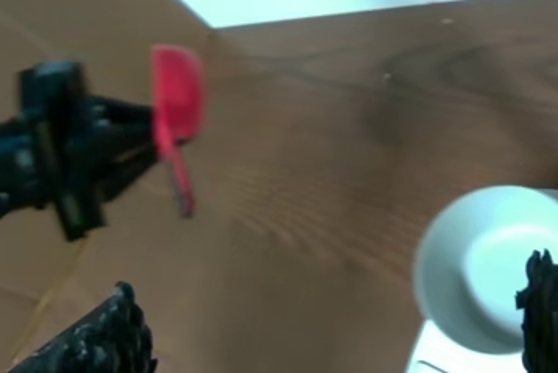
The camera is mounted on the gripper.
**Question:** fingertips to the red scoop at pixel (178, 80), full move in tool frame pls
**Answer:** Left by 87mm, down by 24mm, forward by 227mm.

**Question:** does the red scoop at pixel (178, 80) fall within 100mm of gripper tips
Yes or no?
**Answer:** No.

